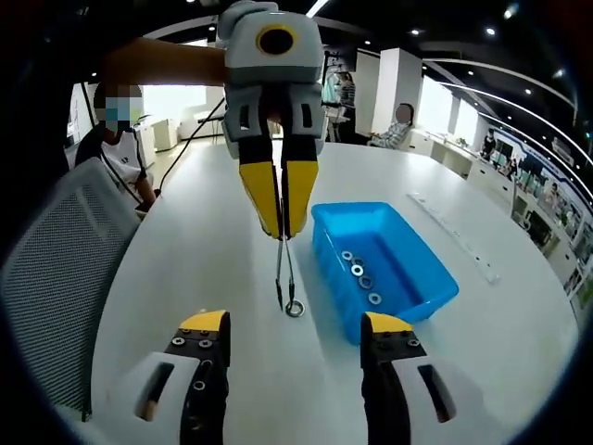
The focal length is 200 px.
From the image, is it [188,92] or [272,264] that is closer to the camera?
[272,264]

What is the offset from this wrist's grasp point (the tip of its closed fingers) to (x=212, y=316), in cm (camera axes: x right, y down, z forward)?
(-5.1, -1.3, -3.4)

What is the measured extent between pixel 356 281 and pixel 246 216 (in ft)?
0.627

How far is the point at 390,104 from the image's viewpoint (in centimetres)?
311.3

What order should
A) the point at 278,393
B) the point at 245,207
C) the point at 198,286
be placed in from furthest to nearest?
the point at 245,207
the point at 198,286
the point at 278,393

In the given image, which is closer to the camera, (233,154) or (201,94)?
(233,154)

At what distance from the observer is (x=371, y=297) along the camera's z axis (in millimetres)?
193

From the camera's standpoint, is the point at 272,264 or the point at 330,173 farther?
the point at 330,173

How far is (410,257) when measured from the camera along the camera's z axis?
0.216 metres

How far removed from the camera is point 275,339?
0.154m

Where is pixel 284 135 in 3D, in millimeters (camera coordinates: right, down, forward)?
(-9, -64, 128)

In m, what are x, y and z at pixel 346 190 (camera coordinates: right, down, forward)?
(0.102, -0.076, 0.401)

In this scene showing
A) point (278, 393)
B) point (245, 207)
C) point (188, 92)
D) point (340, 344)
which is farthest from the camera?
point (188, 92)

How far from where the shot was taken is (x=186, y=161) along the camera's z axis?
1.661ft

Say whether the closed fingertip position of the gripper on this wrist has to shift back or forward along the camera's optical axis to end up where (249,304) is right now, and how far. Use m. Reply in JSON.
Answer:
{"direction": "forward", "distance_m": 0.056}

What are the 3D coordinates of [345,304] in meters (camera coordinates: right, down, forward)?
(0.042, 0.070, 0.163)

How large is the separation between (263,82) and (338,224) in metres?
0.196

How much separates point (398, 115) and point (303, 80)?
2.057 meters

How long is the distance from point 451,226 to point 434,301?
296mm

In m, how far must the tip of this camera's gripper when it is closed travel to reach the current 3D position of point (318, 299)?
0.071

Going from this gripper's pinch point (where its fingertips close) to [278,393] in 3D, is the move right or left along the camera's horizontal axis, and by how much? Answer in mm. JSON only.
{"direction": "left", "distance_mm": 20}

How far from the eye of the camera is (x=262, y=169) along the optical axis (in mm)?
113

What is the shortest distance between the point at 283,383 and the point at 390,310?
132 millimetres

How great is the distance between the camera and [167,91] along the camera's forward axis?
265.8 centimetres

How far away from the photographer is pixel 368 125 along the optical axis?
3.804 m

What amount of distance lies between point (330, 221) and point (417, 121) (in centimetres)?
481.4

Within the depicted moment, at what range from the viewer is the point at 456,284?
0.145 meters
